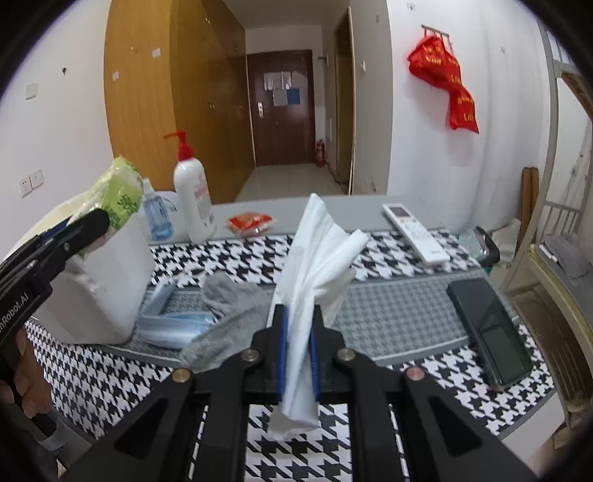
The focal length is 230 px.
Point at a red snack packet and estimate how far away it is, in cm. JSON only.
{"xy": [245, 223], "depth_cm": 38.4}
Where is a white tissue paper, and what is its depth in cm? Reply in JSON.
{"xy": [318, 273], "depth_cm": 12.4}
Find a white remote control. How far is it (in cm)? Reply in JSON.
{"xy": [423, 241], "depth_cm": 32.1}
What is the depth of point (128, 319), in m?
0.224
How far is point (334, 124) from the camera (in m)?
2.528
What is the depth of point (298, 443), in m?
0.133
